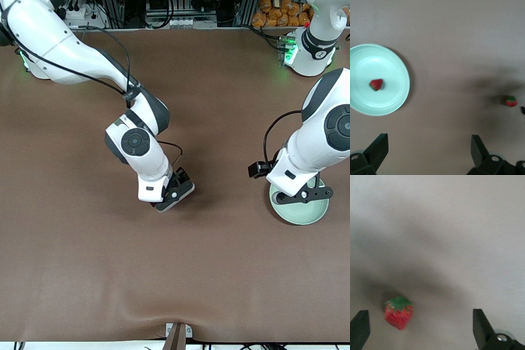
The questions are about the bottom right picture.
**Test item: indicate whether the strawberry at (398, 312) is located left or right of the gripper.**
left

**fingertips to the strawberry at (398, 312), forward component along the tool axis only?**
0.039 m

